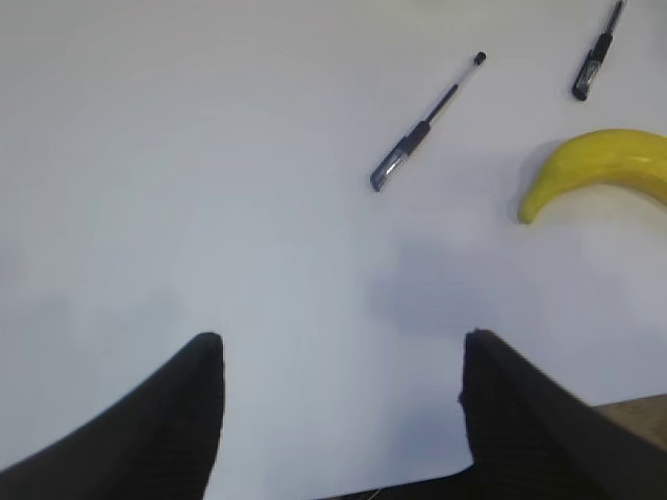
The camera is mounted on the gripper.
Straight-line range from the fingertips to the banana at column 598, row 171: 31.4 centimetres.
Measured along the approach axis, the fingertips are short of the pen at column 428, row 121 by 30.3 centimetres.
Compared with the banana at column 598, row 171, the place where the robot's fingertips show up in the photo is lower.
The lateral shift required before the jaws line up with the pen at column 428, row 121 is 6.9 centimetres to the right.
